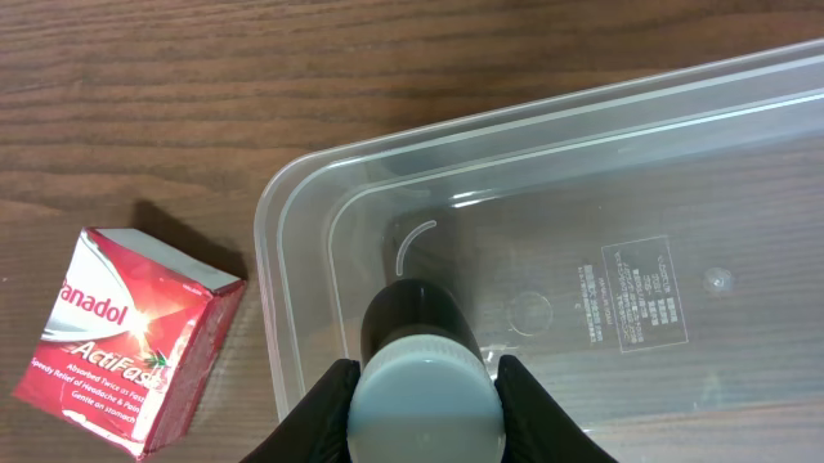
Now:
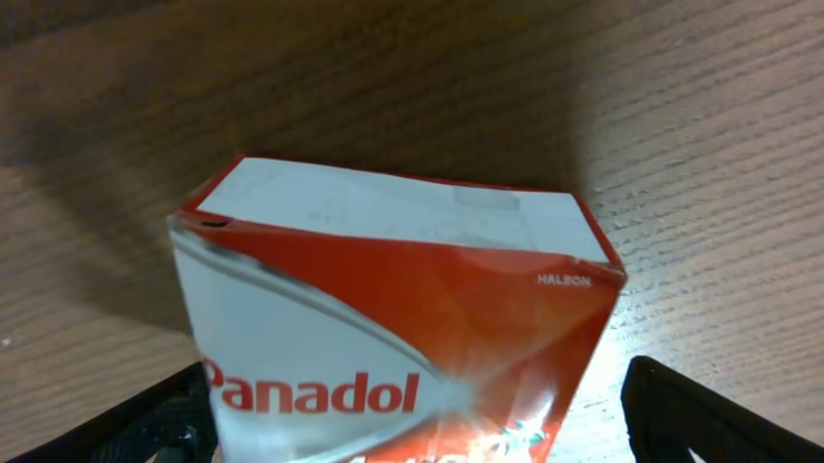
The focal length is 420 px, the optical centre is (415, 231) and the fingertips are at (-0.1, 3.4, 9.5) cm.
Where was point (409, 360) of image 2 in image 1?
[127, 300]
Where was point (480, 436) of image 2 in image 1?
[142, 351]
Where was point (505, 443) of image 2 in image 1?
[150, 360]
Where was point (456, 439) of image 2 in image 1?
[132, 348]
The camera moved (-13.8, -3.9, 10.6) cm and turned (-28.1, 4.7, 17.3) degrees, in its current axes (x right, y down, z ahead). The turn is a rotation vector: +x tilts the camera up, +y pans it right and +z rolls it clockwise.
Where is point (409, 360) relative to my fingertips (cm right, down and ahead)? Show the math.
Match in image 1: (127, 300)
Lens distortion: small
Without the rotation = (127, 300) rotated by (28.1, -4.7, -17.3) degrees = (81, 185)
Parallax in x = 81 - 409 = -328 px
Pixels from centre = 81 - 415 = -334 px
Depth = (focal length × move right - pixels from centre × move ahead) / parallax = (420 × (-13.8) - (-334) × 10.6) / (-328) = (-5796 - (-3540.4)) / (-328) = -2255.6 / (-328) = 6.9 cm
Right of the camera = (x - centre x) × depth / focal length = (409 - 415) × 6.9 / 420 = -0.1 cm
Down from the camera = (y - centre y) × depth / focal length = (360 - 231) × 6.9 / 420 = 2.1 cm
Offset = (right, down, depth) - fingertips = (-0.1, 2.1, 6.9) - (-0.1, 3.4, 9.5) = (0.0, -1.3, -2.6) cm
Between the fingers? no
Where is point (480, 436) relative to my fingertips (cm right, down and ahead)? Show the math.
Match in image 1: (142, 351)
Lens distortion: small
Without the rotation = (142, 351) rotated by (28.1, -4.7, -17.3) degrees = (128, 225)
Parallax in x = 128 - 480 = -352 px
Pixels from centre = 128 - 415 = -287 px
Depth = (focal length × move right - pixels from centre × move ahead) / parallax = (420 × (-13.8) - (-287) × 10.6) / (-352) = (-5796 - (-3042.2)) / (-352) = -2753.8 / (-352) = 7.8 cm
Right of the camera = (x - centre x) × depth / focal length = (480 - 415) × 7.8 / 420 = 1.2 cm
Down from the camera = (y - centre y) × depth / focal length = (436 - 231) × 7.8 / 420 = 3.8 cm
Offset = (right, down, depth) - fingertips = (1.2, 3.8, 7.8) - (-0.1, 3.4, 9.5) = (1.3, 0.4, -1.7) cm
Between the fingers? yes
